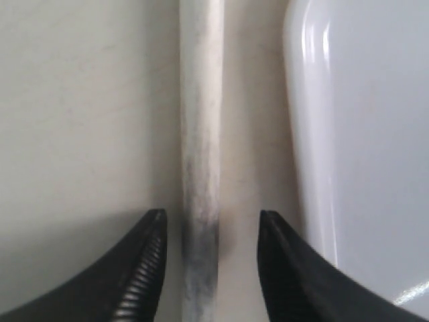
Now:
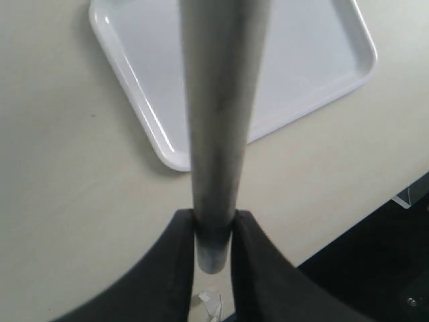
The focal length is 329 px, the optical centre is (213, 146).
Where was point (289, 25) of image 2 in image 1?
out of view
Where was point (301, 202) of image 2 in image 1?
out of view
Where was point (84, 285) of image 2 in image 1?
out of view
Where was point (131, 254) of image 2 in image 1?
out of view
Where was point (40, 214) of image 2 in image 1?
out of view
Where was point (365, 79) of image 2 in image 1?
out of view
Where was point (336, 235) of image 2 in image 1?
out of view
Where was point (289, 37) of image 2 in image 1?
out of view
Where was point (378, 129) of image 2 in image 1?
out of view
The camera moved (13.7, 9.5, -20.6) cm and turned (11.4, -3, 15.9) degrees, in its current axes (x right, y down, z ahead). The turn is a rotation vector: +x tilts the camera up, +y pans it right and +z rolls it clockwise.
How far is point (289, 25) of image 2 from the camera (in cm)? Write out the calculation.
In image 1: out of view, so can't triangulate
Depth: about 35.5 cm
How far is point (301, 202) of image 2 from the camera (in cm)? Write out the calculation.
In image 1: out of view, so can't triangulate
Depth: about 36.0 cm
